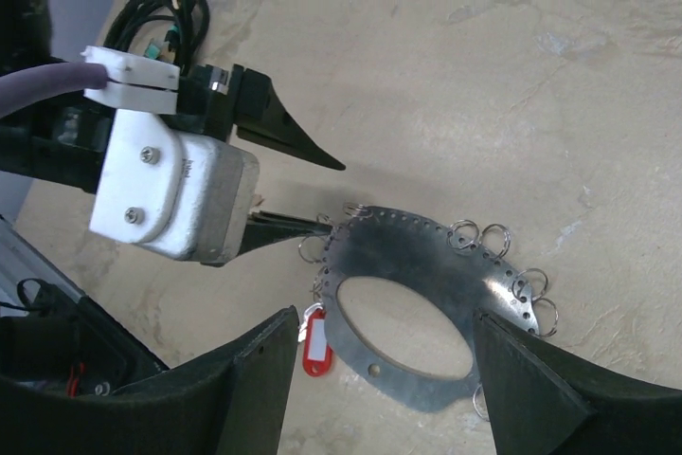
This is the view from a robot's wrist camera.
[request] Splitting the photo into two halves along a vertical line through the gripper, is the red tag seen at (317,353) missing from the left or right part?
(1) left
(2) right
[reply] (2) right
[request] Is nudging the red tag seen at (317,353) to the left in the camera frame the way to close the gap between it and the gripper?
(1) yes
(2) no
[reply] (2) no
